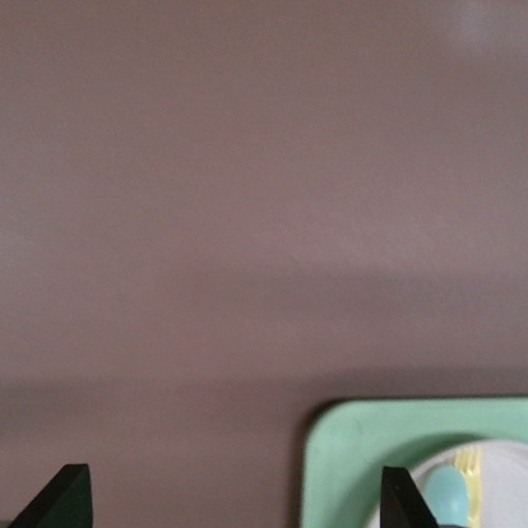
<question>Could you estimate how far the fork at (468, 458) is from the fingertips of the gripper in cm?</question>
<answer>25.0 centimeters</answer>
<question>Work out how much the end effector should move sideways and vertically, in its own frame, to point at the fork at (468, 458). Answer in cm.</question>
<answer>15.6 centimeters to the right / 6.0 centimeters down</answer>
